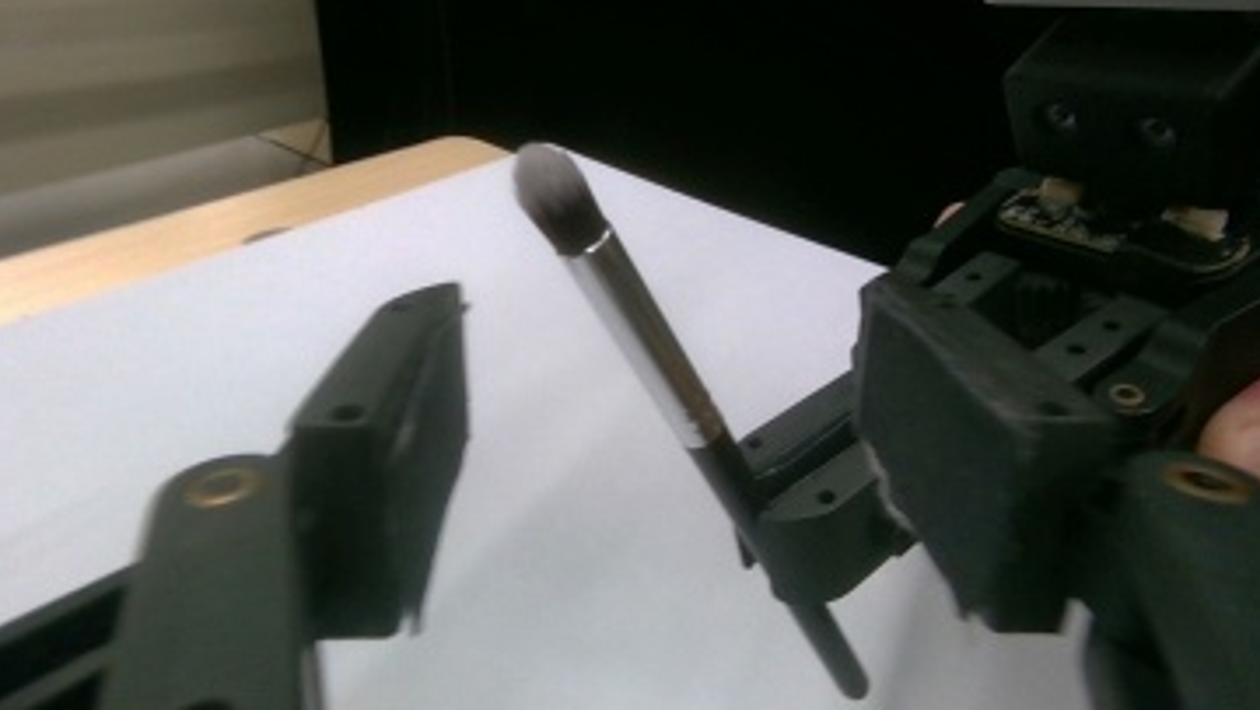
what length is the grey tuft located at (x=551, y=190)
1.4 centimeters.
How long would a straight line from the silver ferrule located at (x=603, y=271) to the grey tuft located at (x=551, y=190) be?
1.2 centimeters.
